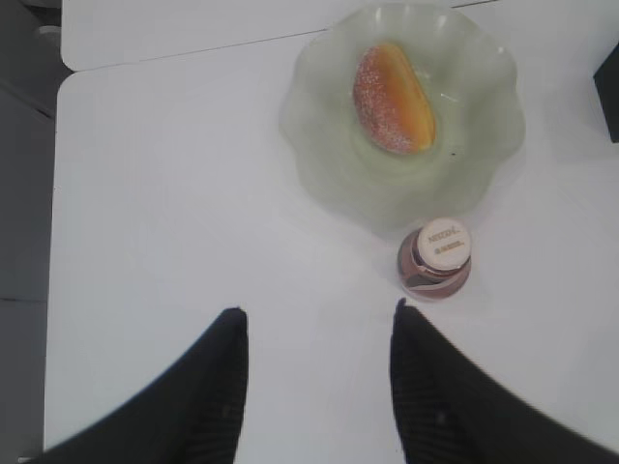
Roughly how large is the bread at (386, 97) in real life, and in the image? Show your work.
True span ~ 10.6 cm
Opposite edges: (366, 52), (412, 152)
Span in the image = sqrt((412 - 366)**2 + (152 - 52)**2) = 110 px
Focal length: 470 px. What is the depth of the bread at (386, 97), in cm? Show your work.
Distance = focal length * true span / span in the image = 470 * 10.6 / 110 = 45.3 cm
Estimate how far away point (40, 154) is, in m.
1.11
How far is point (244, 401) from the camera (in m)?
0.11
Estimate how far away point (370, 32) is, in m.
0.46
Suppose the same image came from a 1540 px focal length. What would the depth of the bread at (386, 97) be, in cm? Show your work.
Distance = focal length * true span / span in the image = 1540 * 10.6 / 110 = 148.4 cm
